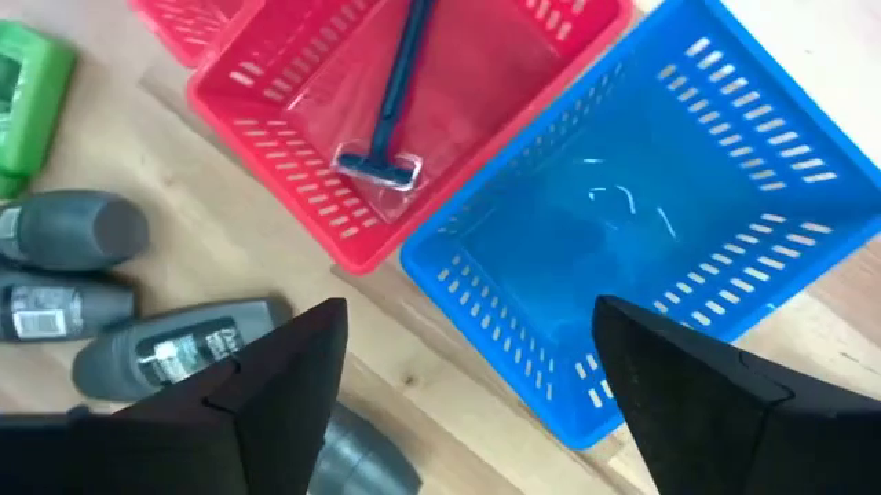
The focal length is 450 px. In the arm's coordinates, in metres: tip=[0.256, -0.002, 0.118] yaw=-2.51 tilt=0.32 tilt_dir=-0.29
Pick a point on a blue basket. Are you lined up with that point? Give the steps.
Blue basket: at (647, 234)
Going straight down, the gripper lands at: (509, 260)
Error right in the picture ≈ 0.069 m
Error up in the picture ≈ 0.014 m
Picture right, in the arm's axes = (cos(yaw), sin(yaw)) = (cos(-2.51), sin(-2.51)) = (-0.807, -0.590)
Picture up, in the arm's axes = (-sin(yaw), cos(yaw)) = (0.590, -0.807)
Move = error right × picture right + error up × picture up = 0.069 × (-0.807, -0.590) + 0.014 × (0.590, -0.807) = (-0.047, -0.052) m
Goal = tip + move = (0.256, -0.002) + (-0.047, -0.052) = (0.209, -0.054) m
Distance to move = √((-0.047)² + (-0.052)²) = 0.070 m
Lined up (within 0.02 m)? 0.070 ≥ 0.02, so no
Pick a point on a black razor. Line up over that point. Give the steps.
Black razor: at (393, 96)
Going straight down, the gripper lands at: (509, 260)
Error right in the picture ≈ -0.056 m
Error up in the picture ≈ 0.081 m
Picture right, in the arm's axes = (cos(yaw), sin(yaw)) = (cos(-2.51), sin(-2.51)) = (-0.807, -0.590)
Picture up, in the arm's axes = (-sin(yaw), cos(yaw)) = (0.590, -0.807)
Move = error right × picture right + error up × picture up = -0.056 × (-0.807, -0.590) + 0.081 × (0.590, -0.807) = (0.093, -0.032) m
Goal = tip + move = (0.256, -0.002) + (0.093, -0.032) = (0.349, -0.034) m
Distance to move = √(0.093² + (-0.032)²) = 0.098 m
Lined up already (within 0.02 m)? 0.098 ≥ 0.02, so no
